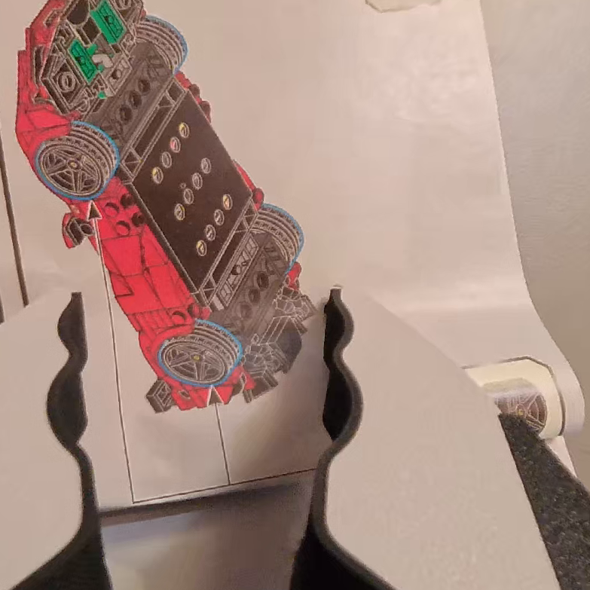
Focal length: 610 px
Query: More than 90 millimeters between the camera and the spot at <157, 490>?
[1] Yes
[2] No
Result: 1
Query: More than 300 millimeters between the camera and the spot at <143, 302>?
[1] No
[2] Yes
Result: 1
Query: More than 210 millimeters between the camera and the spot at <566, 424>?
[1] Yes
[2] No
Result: 2
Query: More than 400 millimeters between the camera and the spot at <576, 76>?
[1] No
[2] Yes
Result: 1
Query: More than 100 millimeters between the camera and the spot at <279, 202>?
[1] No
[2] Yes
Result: 2
